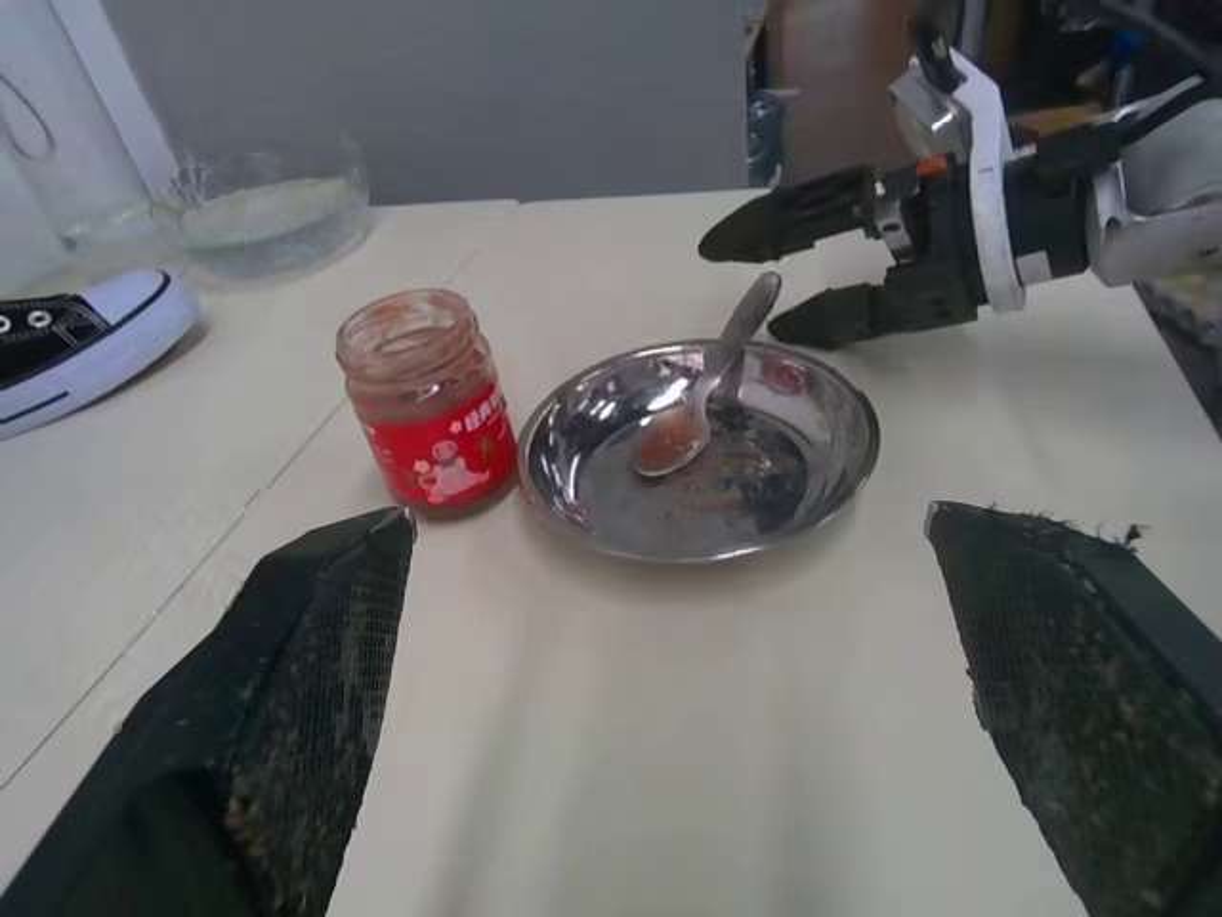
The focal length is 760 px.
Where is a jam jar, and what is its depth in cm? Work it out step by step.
Location: (430, 400)
Edge pixels: (393, 294), (464, 508)
Size in pixels = sqrt((464 - 393)^2 + (508 - 294)^2) = 225 px
Actual size ≈ 8.9 cm
Depth = focal length * actual size / size in pixels = 760 * 8.9 / 225 = 30.1 cm
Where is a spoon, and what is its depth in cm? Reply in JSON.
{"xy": [713, 377], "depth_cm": 33.4}
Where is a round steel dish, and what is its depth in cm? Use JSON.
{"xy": [802, 470], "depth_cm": 29.3}
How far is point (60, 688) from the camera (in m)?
0.278
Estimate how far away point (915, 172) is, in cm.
28.9
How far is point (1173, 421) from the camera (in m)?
0.298
